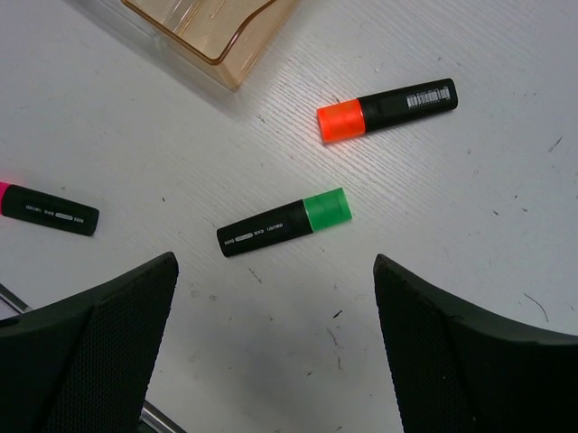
- fingertips to the pink-capped highlighter seen at (21, 203) (mm): 250
- the pink cap offset from gripper (L/R) (mm): left 227
- L/R offset to the orange-capped highlighter seen at (349, 119) (mm): right 51
